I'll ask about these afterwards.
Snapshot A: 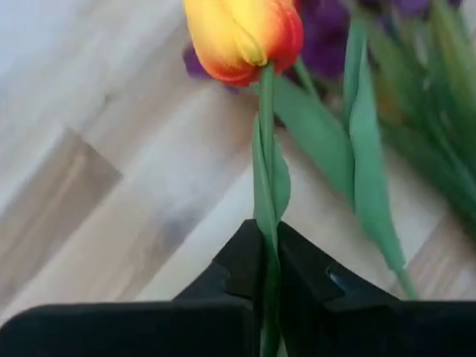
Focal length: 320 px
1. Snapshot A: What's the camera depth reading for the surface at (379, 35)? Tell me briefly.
Close to 6.2 inches.
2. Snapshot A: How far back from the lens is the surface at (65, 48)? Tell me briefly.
6.7 inches or so.
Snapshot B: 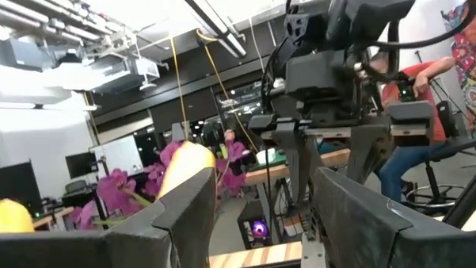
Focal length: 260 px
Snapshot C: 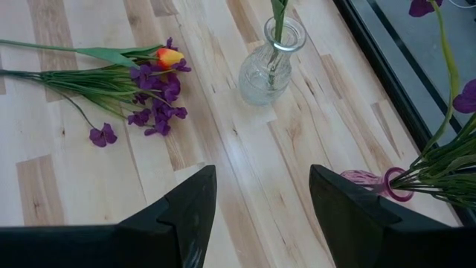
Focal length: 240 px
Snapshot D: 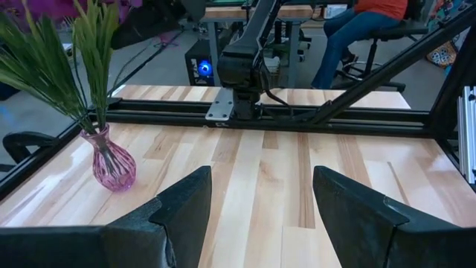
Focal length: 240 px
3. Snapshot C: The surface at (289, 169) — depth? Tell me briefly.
Estimated at 14.2 inches.
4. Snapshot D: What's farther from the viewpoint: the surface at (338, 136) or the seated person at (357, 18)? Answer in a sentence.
It would be the seated person at (357, 18).
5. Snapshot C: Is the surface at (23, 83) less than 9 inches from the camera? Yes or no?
no
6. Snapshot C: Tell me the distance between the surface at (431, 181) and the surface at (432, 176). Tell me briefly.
0.3 inches or so.
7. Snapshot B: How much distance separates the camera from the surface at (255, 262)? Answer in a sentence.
It's about 24.9 inches away.
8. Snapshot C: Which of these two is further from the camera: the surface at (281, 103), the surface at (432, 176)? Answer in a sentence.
It would be the surface at (281, 103).
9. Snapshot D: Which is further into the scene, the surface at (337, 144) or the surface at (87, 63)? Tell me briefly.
The surface at (337, 144), I'd say.
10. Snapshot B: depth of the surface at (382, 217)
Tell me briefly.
Close to 2.5 inches.
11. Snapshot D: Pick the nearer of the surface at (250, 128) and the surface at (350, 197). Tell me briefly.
The surface at (350, 197), it seems.
